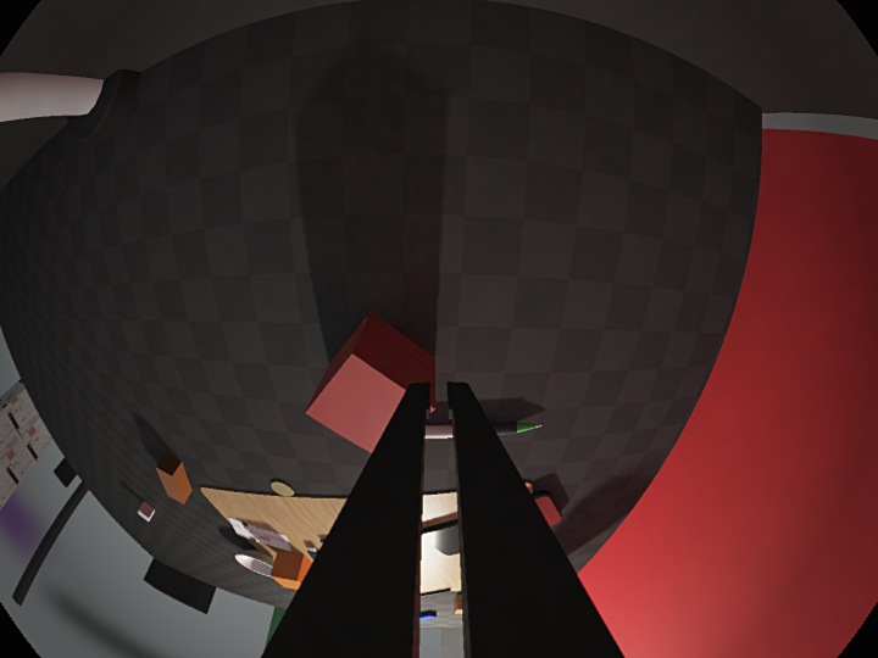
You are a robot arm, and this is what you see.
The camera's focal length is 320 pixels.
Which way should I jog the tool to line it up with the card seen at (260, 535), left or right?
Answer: Left
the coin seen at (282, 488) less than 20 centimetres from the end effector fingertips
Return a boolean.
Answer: False
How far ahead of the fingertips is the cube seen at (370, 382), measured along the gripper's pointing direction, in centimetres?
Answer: 3.2 centimetres
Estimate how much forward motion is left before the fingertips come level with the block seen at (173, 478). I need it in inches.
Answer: 2.4 inches
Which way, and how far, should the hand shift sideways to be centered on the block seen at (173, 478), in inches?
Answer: Left 11.8 inches
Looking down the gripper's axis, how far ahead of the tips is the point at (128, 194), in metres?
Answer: 0.079 metres
